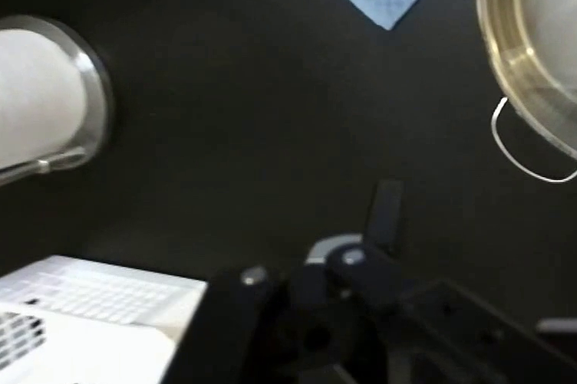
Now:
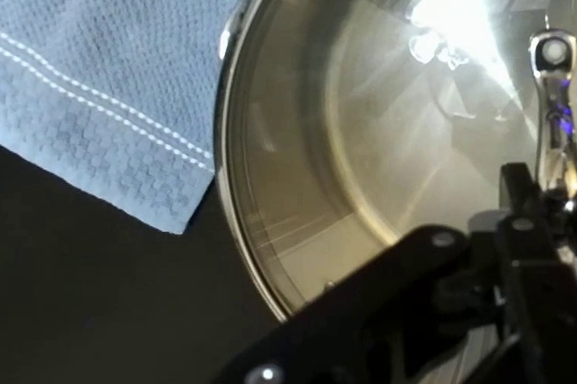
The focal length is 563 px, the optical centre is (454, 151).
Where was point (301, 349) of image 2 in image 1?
on the gripper
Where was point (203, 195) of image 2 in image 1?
[413, 3]
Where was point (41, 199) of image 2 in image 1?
out of view
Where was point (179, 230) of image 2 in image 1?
[388, 26]
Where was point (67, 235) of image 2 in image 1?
[309, 17]
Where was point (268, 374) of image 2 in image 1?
on the gripper
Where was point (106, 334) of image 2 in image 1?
[312, 98]
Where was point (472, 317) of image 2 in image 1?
on the gripper
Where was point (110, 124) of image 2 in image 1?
out of view
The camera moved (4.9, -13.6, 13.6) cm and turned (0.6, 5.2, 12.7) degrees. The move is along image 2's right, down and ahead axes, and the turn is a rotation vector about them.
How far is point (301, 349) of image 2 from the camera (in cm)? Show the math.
Same point in image 1: it moves with the camera, so can't triangulate
Estimated depth ≈ 8.9 cm
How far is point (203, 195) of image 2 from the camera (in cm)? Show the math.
Same point in image 1: (413, 3)
Lens distortion: small
With the camera's turn undone = (413, 3) rotated by (-0.6, -5.2, -12.7) degrees = (330, 26)
Disparity in y = 26 − 195 = -169 px
Pixels from centre = 26 − 151 = -125 px
Depth = (focal length × move down − pixels from centre × move ahead) / disparity = (563 × (-13.6) − (-125) × 13.6) / (-169) = (-7656.8 − (-1700)) / (-169) = -5956.8 / (-169) = 35.2 cm
